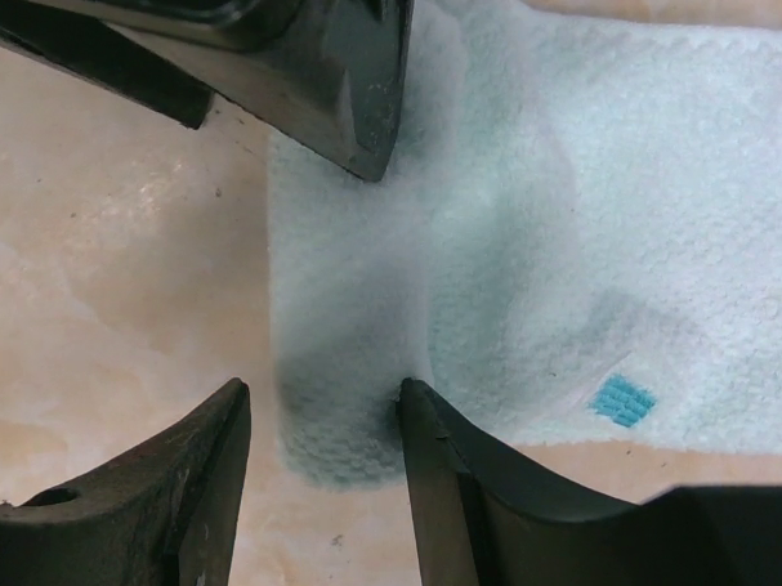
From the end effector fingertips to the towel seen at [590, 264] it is 8.2 cm.
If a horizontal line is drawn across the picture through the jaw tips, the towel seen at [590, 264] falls above it.
